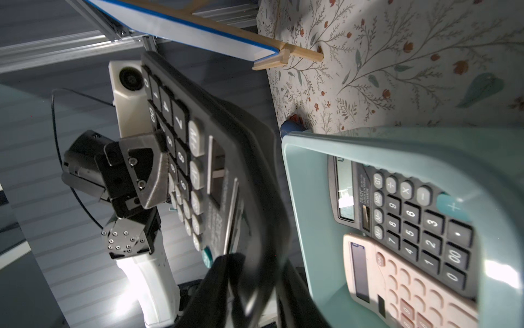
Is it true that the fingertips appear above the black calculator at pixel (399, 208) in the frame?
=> no
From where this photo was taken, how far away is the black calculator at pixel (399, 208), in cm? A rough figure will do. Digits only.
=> 19
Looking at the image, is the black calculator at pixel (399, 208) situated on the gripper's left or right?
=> right
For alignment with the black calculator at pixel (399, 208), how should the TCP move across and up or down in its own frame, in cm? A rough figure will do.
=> right by 15; down by 4
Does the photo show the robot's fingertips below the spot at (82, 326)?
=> no
